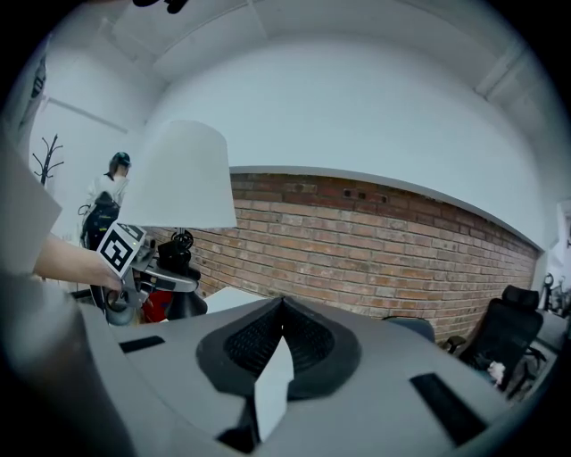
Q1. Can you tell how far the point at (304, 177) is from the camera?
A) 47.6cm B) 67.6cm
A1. B) 67.6cm

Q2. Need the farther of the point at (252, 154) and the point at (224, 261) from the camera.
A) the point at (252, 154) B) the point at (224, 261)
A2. B) the point at (224, 261)

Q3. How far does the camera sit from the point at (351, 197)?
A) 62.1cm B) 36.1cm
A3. A) 62.1cm

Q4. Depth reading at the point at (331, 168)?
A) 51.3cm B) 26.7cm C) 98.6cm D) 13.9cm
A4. A) 51.3cm

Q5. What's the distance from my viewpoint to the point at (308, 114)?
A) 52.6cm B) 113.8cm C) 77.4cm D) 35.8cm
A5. A) 52.6cm

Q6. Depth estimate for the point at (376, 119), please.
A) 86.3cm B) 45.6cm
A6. B) 45.6cm

